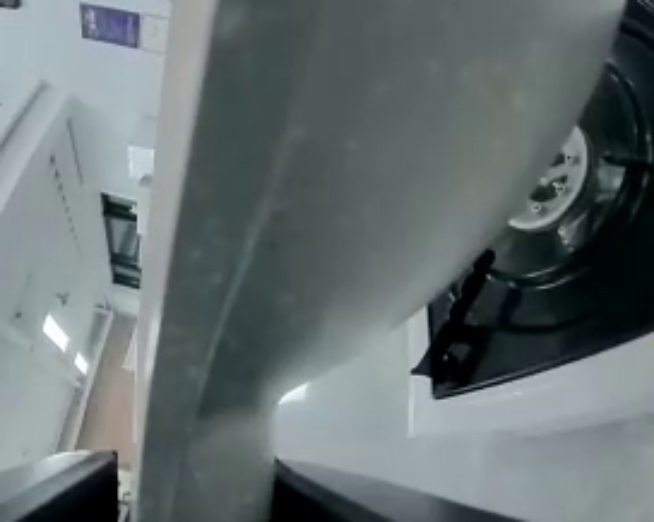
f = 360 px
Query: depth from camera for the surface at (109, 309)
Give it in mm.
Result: 4210 mm.
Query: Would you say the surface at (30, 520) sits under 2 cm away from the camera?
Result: No.
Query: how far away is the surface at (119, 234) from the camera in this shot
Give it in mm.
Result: 4102 mm.
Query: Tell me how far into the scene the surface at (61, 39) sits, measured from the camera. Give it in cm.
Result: 199.5 cm.
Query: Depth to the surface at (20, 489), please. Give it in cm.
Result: 5.0 cm.
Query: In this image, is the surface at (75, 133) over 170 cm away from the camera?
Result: Yes.
